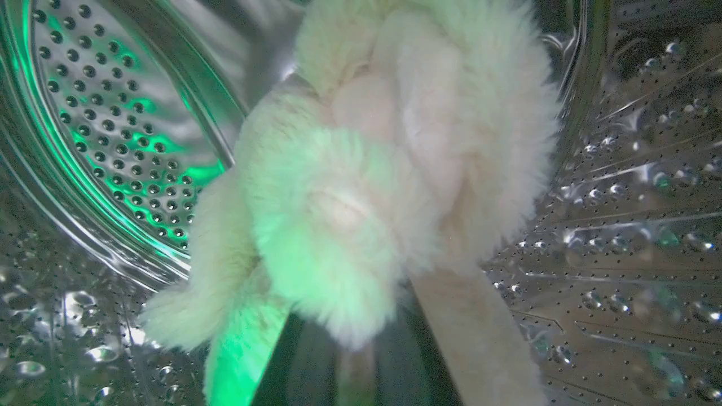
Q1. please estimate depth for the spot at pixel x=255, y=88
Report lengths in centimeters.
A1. 23.6 centimeters

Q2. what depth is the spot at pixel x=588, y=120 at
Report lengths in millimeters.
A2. 260 millimeters

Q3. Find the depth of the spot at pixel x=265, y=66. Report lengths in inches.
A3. 9.1 inches

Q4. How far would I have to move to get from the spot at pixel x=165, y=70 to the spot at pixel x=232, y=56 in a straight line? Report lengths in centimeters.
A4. 5.5 centimeters

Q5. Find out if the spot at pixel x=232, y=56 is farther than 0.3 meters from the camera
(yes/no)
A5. No

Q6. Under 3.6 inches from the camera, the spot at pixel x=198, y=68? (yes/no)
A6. No

